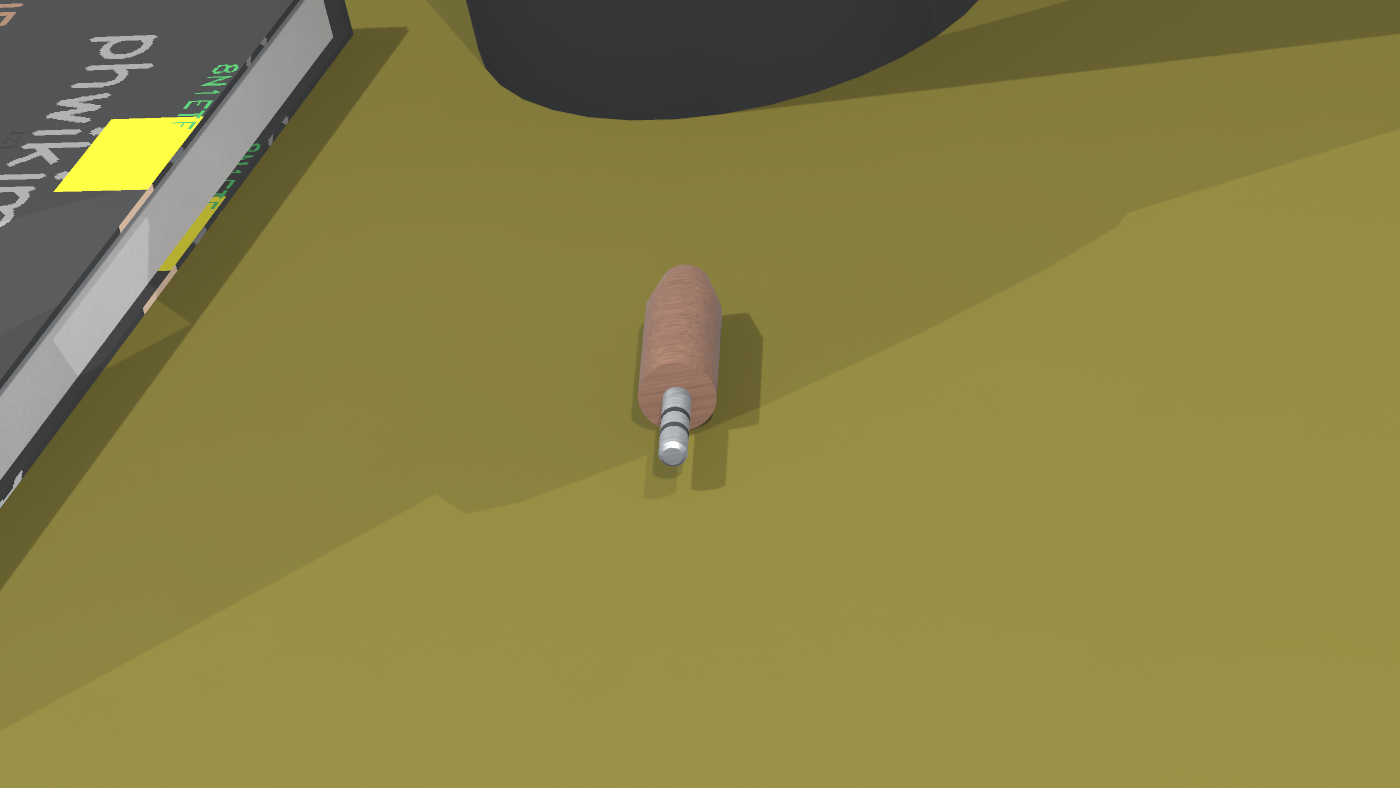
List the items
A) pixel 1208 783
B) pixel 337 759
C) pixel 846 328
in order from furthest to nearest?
pixel 846 328 > pixel 337 759 > pixel 1208 783

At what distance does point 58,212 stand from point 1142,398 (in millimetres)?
158

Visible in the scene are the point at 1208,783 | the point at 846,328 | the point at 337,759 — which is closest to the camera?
the point at 1208,783

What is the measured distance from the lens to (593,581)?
649 mm

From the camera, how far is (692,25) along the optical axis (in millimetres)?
740

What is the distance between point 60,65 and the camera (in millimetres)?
771

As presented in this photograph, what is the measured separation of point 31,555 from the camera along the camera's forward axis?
2.235 ft

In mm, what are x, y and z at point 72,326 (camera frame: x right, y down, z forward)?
(-82, -9, 716)

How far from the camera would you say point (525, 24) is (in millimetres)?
752

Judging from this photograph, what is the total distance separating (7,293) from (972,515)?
0.143 metres

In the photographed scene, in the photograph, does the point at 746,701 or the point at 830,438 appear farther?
the point at 830,438

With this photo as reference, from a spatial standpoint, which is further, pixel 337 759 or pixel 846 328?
pixel 846 328

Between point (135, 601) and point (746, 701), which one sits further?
point (135, 601)

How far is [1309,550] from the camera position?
62.3 centimetres

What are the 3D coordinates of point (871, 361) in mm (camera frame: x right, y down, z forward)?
(21, -4, 680)

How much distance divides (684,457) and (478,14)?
0.407 ft

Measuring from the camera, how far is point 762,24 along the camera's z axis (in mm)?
740

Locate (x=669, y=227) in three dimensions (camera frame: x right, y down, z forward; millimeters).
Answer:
(-4, -22, 721)

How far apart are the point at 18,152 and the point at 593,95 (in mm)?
79

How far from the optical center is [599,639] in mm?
637

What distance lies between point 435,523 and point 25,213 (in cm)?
9.5

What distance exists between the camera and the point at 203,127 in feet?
2.465

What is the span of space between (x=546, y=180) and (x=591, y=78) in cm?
1.8
